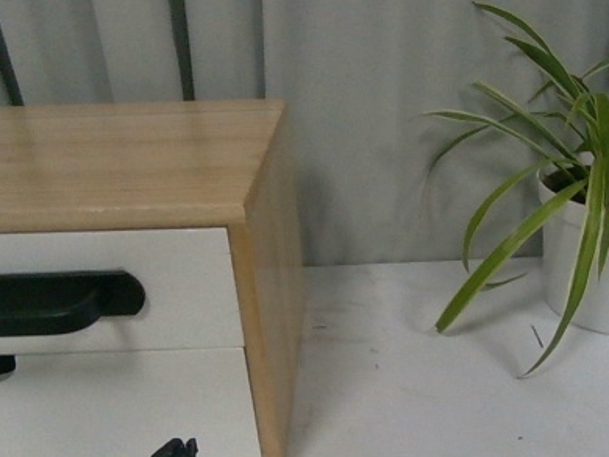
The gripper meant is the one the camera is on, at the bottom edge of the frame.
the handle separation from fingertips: 29.1 cm
